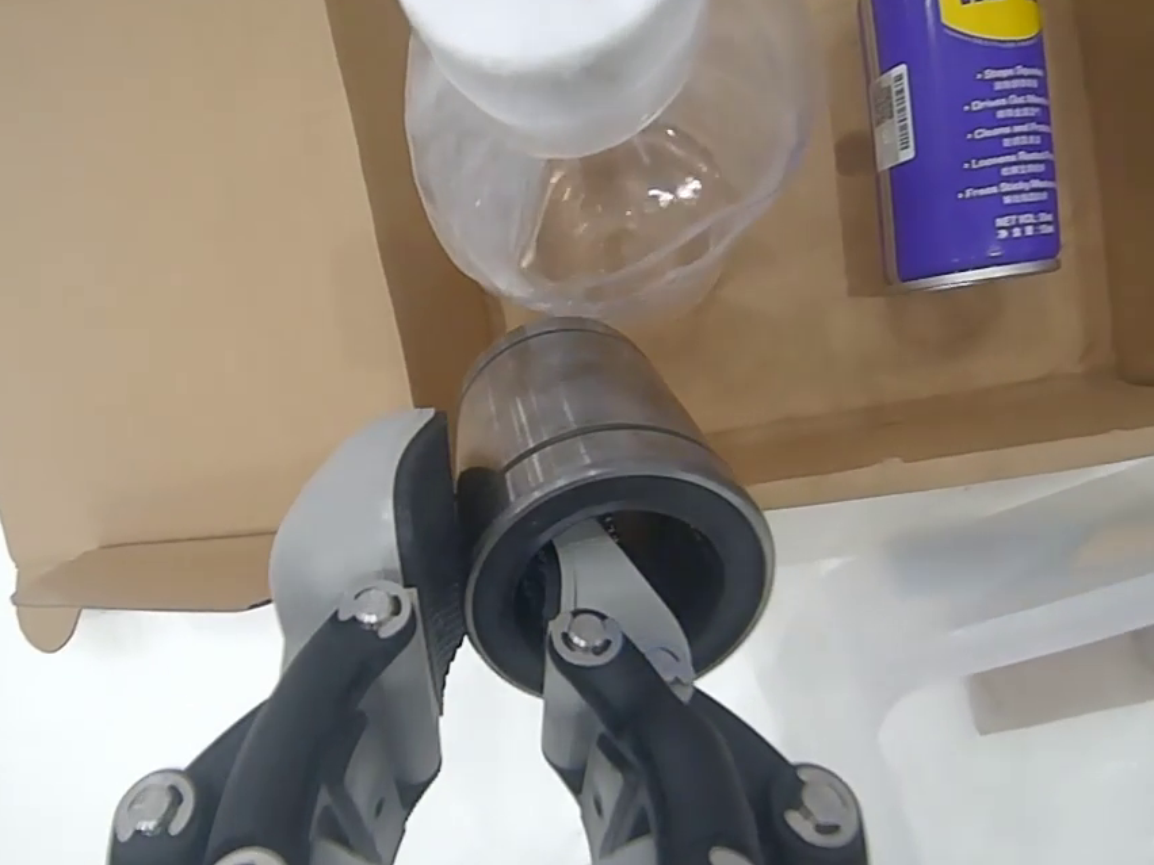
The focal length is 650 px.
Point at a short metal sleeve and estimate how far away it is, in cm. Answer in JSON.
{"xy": [579, 440], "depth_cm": 11.6}
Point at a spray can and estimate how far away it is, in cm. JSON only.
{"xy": [963, 114], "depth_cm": 16.0}
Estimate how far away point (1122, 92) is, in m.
0.168
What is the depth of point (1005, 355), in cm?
20.4
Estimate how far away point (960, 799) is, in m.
0.231
